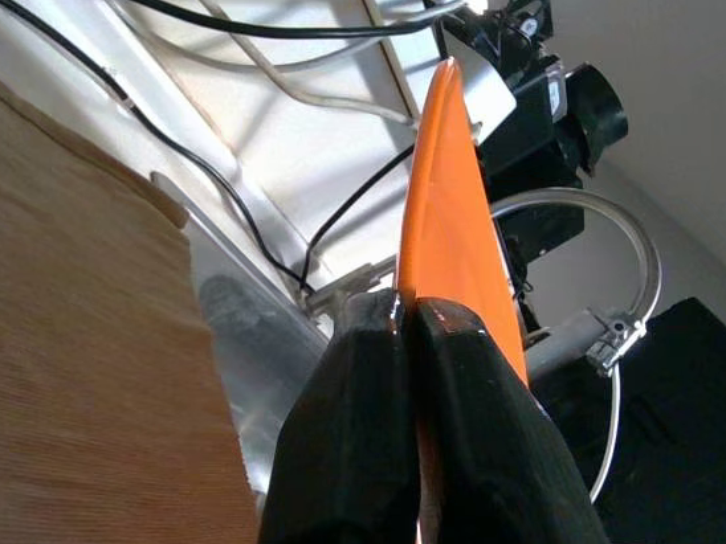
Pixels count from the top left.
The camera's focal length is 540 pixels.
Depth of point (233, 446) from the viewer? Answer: about 10.7 inches
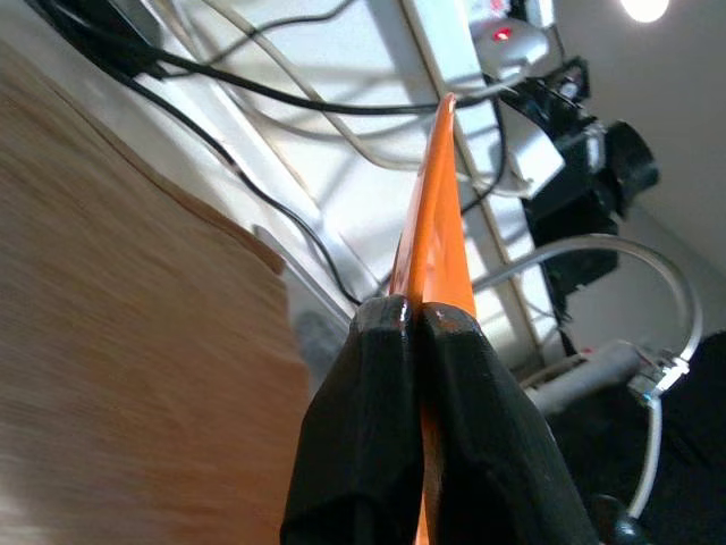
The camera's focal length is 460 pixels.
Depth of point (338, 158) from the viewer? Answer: about 17.8 inches
